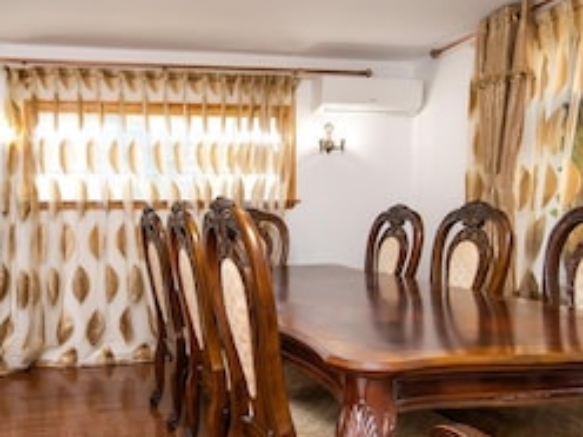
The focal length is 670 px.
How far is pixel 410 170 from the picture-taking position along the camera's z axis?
5537 millimetres

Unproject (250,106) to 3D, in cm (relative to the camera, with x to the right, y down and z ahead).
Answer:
(-29, -82, 506)

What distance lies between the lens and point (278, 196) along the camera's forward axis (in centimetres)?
513

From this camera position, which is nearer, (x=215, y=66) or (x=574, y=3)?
(x=574, y=3)

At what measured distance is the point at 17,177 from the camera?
4.75 metres

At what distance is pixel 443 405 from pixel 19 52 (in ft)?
14.4

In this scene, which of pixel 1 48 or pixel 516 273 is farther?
pixel 1 48

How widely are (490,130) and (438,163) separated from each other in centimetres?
97

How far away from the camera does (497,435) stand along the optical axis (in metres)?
1.89

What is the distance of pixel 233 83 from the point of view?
5039mm

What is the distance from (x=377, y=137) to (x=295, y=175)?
809mm

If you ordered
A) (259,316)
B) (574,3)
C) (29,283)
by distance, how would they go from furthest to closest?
(29,283) → (574,3) → (259,316)

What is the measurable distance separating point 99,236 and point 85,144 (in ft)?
2.14

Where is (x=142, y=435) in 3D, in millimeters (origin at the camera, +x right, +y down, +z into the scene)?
(-713, 1058, 3271)

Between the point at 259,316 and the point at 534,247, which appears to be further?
the point at 534,247

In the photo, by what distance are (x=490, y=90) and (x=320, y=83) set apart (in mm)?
1428

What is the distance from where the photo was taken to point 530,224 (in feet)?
12.6

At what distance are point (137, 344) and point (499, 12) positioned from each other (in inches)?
131

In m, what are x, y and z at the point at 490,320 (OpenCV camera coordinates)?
(0.62, 0.32, 2.03)

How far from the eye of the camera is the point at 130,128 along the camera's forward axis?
493 cm

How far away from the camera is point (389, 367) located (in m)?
1.41

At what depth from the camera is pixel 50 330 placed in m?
4.83

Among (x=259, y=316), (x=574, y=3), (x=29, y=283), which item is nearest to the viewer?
(x=259, y=316)
